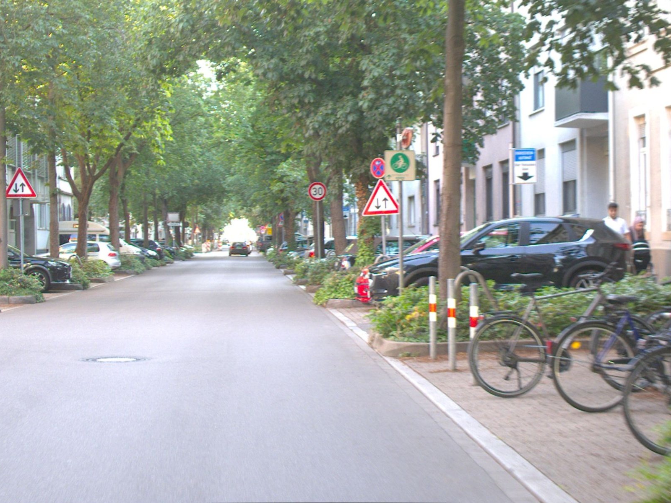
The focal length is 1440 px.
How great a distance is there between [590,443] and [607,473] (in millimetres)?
1191

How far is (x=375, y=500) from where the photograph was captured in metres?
8.15

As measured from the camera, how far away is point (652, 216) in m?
31.0

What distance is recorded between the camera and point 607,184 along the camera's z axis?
3529 cm

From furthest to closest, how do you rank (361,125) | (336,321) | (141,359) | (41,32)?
1. (41,32)
2. (361,125)
3. (336,321)
4. (141,359)

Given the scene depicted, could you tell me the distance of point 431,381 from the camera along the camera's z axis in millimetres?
14434

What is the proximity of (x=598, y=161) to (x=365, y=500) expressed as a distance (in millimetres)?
28112

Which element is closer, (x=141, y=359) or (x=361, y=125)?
(x=141, y=359)

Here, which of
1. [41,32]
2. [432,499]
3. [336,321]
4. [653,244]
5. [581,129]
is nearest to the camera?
[432,499]

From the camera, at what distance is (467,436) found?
35.3 feet

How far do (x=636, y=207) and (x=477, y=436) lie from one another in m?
22.0

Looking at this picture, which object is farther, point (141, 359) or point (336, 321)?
point (336, 321)

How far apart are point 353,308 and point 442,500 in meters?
20.2

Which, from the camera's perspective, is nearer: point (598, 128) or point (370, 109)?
point (370, 109)

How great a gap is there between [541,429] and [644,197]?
2095 centimetres

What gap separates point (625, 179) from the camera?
107 ft

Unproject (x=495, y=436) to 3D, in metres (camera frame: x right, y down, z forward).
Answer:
(1.18, 1.36, 10.61)

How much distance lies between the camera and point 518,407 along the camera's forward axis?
12.3 m

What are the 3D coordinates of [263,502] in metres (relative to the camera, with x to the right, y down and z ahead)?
(-0.40, 1.40, 8.04)

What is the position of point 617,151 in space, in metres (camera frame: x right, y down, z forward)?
(6.91, -2.42, 35.20)

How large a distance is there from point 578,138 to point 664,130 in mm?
7446

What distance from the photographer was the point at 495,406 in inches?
486

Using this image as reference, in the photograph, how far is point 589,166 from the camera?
3558 cm
